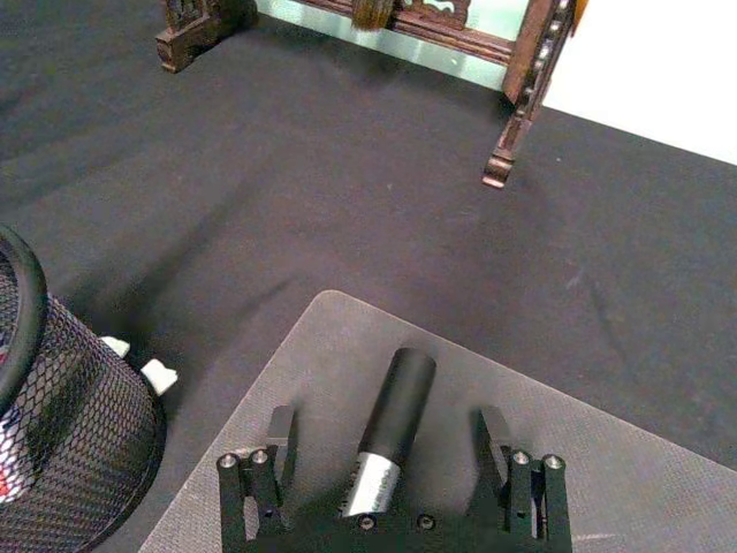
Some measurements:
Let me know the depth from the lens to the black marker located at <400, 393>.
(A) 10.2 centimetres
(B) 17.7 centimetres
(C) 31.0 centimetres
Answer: (B)
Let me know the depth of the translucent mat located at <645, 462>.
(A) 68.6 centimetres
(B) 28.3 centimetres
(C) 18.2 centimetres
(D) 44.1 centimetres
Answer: (C)
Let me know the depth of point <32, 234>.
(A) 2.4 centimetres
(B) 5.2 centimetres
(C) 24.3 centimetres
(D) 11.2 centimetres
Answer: (C)
